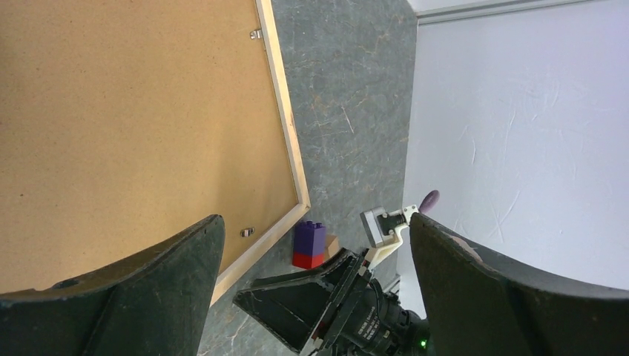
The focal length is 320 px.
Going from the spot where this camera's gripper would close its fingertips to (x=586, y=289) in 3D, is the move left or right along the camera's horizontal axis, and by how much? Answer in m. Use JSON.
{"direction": "right", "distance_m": 0.054}

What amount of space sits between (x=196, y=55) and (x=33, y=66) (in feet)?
0.383

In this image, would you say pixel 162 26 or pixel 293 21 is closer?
pixel 162 26

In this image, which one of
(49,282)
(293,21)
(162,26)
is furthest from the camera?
(293,21)

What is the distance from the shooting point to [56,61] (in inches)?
7.79

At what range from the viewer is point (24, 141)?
0.190m

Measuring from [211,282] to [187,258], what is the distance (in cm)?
2.8

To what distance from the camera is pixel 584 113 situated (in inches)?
27.81

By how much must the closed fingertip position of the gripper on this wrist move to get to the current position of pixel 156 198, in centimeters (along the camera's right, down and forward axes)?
(-13.1, -0.3, 11.2)

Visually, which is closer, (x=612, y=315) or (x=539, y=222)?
(x=612, y=315)

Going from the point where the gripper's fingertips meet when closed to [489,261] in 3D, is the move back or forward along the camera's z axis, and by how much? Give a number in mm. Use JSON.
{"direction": "back", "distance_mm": 62}

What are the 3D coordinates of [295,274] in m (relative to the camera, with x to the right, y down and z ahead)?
(-0.026, 0.104, 0.351)

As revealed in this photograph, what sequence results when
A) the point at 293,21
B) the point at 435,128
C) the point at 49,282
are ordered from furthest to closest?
the point at 435,128 > the point at 293,21 > the point at 49,282

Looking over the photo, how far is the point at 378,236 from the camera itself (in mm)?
331

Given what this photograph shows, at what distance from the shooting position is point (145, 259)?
0.090m

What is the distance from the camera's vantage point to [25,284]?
19.5 centimetres

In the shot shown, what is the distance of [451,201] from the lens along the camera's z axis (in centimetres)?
85.6

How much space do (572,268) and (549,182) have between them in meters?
0.201

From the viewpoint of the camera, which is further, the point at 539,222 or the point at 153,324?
the point at 539,222

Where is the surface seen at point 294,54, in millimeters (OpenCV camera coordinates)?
(-32, -159, 407)

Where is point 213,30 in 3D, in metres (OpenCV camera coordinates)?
(-0.097, -0.137, 0.294)

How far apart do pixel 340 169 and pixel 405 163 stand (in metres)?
0.379

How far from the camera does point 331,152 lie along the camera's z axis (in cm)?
51.2

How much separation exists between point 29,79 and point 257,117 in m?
0.191

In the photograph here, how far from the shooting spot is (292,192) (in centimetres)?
42.2

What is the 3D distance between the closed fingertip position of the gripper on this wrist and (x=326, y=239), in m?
0.349

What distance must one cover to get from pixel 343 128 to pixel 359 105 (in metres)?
0.074
